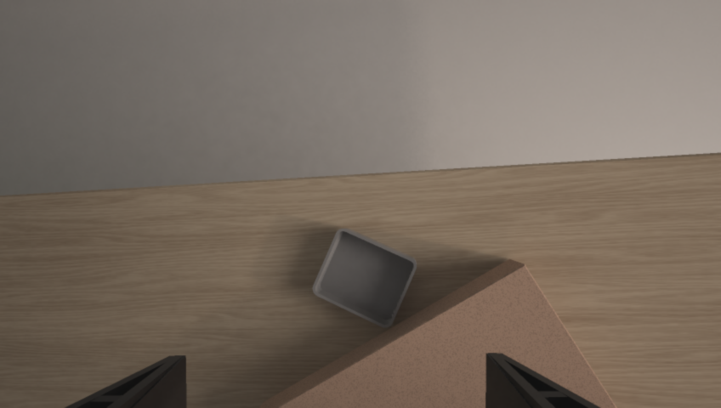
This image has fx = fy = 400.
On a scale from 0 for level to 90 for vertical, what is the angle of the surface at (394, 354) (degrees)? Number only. 0
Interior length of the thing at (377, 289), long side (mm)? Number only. 62
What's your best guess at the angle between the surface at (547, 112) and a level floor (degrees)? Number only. 0
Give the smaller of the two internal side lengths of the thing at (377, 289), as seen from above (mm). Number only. 52
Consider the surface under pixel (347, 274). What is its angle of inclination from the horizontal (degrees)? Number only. 0
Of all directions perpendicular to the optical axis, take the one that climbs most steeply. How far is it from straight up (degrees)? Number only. 82
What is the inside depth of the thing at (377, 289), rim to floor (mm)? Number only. 17
